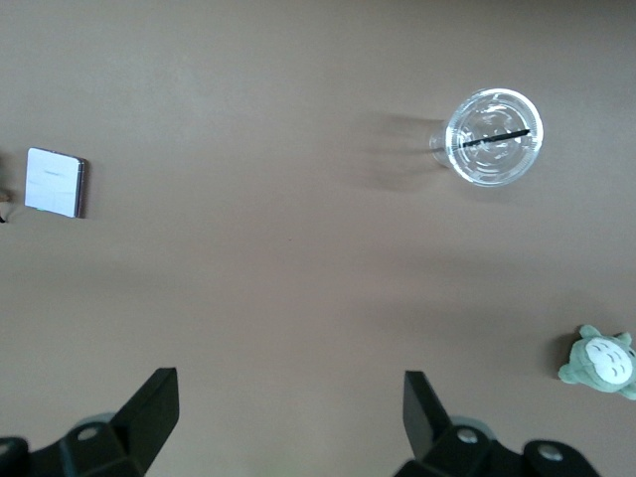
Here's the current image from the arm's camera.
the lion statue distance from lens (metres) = no lion statue in view
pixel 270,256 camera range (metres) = 0.572
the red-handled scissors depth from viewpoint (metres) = not in the image
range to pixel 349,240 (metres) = 0.564
